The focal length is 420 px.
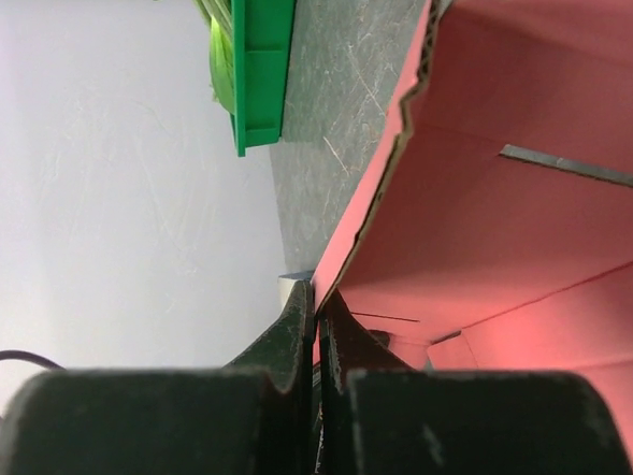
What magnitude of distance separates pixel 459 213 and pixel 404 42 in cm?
13.1

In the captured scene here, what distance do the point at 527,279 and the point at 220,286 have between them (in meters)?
0.665

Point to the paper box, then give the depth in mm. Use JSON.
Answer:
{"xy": [540, 198], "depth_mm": 111}

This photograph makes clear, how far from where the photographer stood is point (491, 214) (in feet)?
0.387

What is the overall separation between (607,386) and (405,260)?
0.235 feet

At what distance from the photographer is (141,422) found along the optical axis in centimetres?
3.2

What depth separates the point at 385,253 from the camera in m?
0.137

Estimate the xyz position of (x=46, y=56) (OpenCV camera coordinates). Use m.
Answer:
(-0.445, -0.299, 0.695)

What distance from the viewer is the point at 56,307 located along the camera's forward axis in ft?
2.293

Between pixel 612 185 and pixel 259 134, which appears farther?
pixel 259 134

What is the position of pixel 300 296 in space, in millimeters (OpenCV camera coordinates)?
(-5, 18, 129)

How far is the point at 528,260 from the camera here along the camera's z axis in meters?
0.133

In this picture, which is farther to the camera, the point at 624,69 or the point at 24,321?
the point at 24,321

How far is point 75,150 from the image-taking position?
2.325 feet

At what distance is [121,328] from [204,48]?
510 millimetres

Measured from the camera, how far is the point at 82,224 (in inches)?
27.95

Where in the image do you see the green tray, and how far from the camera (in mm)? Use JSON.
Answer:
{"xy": [262, 69], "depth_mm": 461}

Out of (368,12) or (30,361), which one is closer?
(368,12)

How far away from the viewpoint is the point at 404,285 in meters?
0.157
